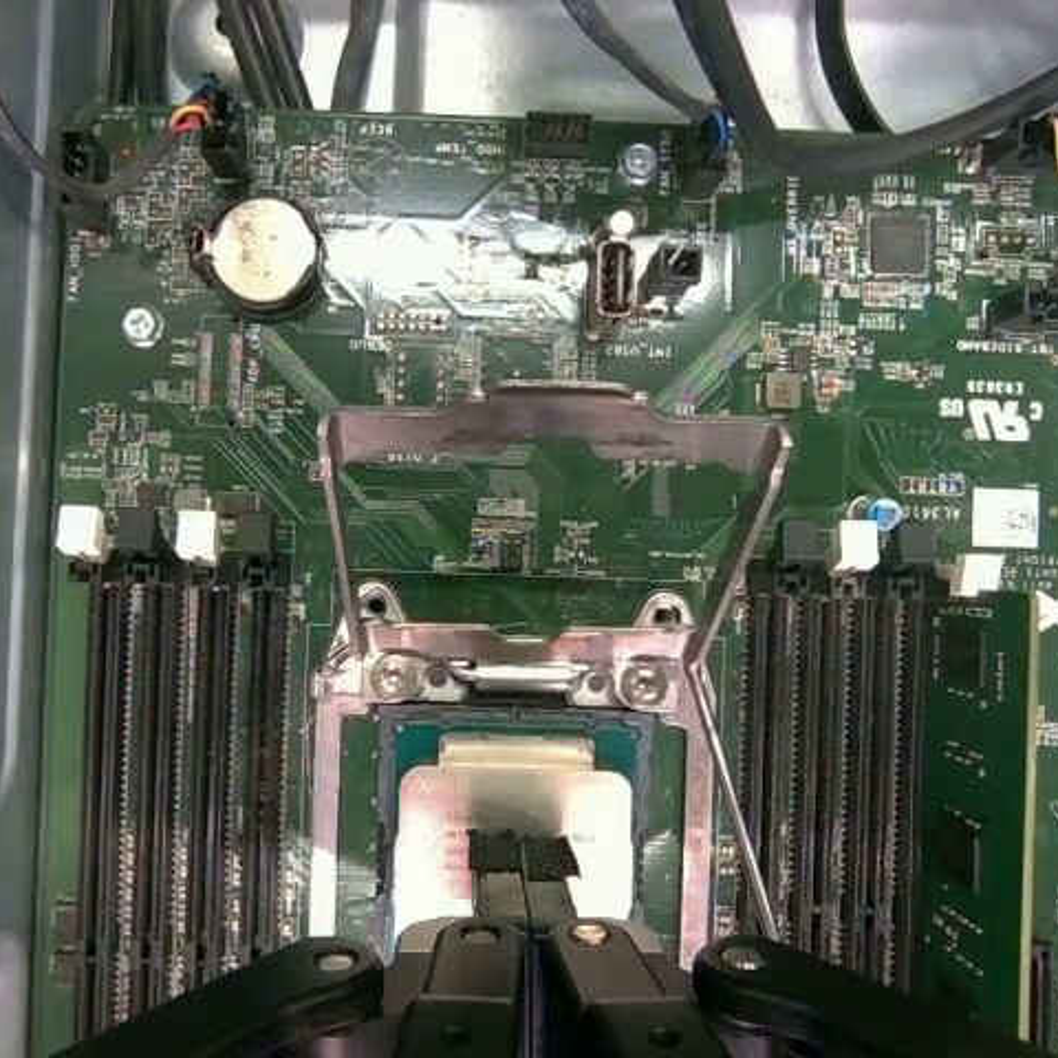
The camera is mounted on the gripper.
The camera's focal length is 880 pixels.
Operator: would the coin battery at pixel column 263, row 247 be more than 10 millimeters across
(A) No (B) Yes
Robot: B
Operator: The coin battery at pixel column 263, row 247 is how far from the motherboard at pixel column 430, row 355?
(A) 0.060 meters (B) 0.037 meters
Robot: B
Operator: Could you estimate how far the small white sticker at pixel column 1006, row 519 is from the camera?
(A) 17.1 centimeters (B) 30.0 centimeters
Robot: A
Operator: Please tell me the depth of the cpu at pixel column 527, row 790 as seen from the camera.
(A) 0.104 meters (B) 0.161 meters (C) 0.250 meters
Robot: B
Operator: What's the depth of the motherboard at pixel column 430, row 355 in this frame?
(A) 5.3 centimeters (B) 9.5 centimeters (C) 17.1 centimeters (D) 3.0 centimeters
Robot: C
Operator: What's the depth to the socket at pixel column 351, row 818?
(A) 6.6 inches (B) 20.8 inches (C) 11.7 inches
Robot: A
